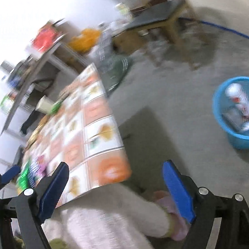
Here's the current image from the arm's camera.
From this vantage point, how far off is the point at (61,51) in cm? 148.4
I'd like to know the distance between the point at (144,10) and the cluttered shelf at (41,58). Give it in cm. 88.2
How far back from the lens is the cluttered shelf at (41,58) in cm? 84.8
How much farther off is the point at (144,10) than the point at (72,166) in cm? 51.9
